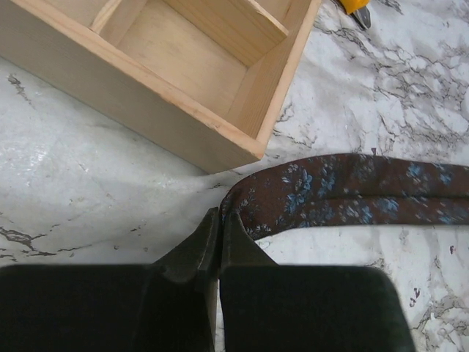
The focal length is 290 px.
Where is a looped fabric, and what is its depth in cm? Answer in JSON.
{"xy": [334, 190], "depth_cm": 20.8}
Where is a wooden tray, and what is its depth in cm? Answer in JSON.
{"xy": [194, 73], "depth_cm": 17.1}
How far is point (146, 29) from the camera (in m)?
0.159
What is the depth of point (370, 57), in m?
0.266
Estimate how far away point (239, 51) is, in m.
0.180
